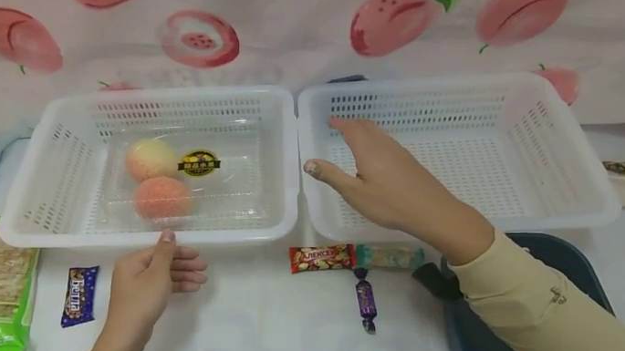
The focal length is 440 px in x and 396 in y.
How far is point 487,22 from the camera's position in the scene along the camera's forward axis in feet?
1.82

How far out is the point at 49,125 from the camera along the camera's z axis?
0.59m

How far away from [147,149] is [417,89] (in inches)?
15.29

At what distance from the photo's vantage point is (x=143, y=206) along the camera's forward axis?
545mm

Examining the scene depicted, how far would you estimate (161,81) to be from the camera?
608 millimetres

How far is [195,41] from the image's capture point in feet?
1.81

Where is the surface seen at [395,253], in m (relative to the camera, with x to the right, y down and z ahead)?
(0.108, 0.114, 0.574)

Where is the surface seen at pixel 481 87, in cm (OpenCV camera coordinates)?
(24.0, -13.7, 65.0)

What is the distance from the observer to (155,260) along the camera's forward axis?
0.43m

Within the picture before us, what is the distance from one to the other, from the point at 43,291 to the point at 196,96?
1.170 ft

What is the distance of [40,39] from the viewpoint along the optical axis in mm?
515

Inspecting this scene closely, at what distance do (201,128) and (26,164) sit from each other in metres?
0.24

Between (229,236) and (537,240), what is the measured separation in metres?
0.34

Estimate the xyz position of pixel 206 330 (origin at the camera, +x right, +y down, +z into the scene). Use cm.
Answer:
(-12.9, 21.0, 51.7)

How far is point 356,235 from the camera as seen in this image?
583 mm

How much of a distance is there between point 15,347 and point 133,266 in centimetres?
21.9

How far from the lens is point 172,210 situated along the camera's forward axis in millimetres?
544
